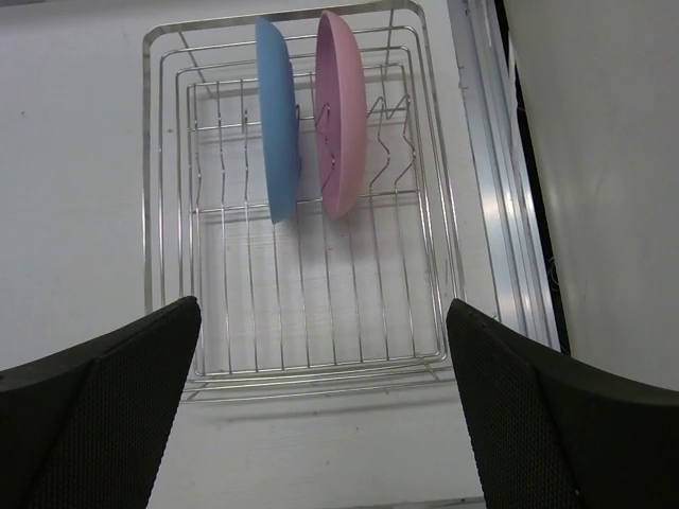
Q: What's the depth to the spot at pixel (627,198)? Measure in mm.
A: 392mm
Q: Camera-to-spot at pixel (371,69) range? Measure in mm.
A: 544mm
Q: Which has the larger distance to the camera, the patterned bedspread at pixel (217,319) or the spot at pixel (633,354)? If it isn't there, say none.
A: none
